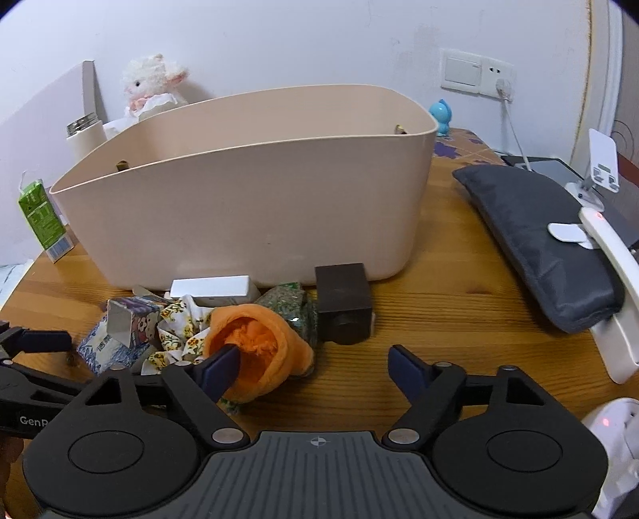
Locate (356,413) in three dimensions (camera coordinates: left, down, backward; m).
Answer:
(-0.022, 0.077, -0.159)

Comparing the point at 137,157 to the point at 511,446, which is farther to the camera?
the point at 137,157

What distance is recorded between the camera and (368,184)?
0.155 meters

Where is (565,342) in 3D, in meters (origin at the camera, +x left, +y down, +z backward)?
(-0.195, 0.049, -0.171)

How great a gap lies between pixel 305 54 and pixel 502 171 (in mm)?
438

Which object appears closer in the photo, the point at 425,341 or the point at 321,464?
the point at 321,464

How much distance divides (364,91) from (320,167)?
0.201 meters

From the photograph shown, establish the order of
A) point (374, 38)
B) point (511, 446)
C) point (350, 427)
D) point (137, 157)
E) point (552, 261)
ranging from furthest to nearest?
point (374, 38), point (137, 157), point (552, 261), point (350, 427), point (511, 446)

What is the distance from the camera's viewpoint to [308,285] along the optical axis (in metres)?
0.220

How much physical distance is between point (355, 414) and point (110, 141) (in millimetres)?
341

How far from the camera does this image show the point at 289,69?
0.487 metres

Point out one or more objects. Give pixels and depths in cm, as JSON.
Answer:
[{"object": "beige bin", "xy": [255, 215], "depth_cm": 16.7}, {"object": "orange plush cup", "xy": [259, 347], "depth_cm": 14.9}]

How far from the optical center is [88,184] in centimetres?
14.2

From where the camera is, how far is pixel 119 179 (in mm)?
141

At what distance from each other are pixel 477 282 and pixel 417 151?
0.131 m

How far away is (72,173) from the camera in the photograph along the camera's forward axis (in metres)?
0.188

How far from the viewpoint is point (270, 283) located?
8.40 inches

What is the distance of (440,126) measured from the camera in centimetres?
46.7
